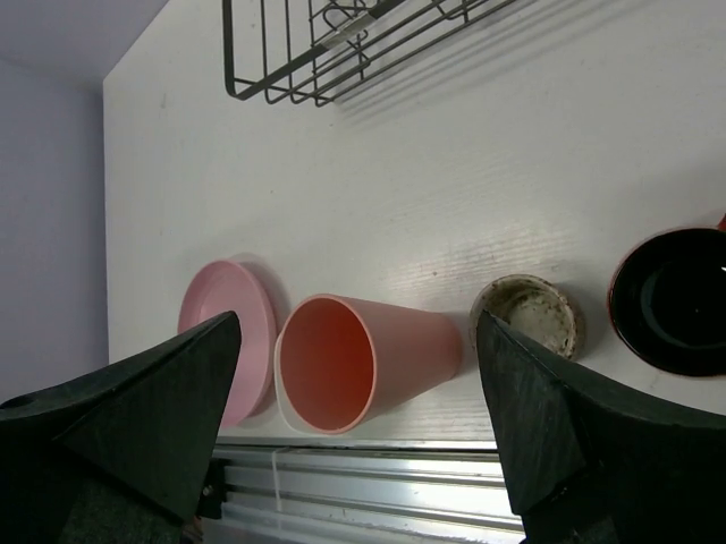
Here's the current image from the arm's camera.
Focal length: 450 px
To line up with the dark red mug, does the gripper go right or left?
right
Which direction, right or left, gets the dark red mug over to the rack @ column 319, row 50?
left
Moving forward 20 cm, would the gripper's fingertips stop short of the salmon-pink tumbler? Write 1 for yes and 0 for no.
0
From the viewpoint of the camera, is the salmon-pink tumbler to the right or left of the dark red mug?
left
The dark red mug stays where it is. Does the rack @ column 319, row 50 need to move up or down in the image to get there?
down
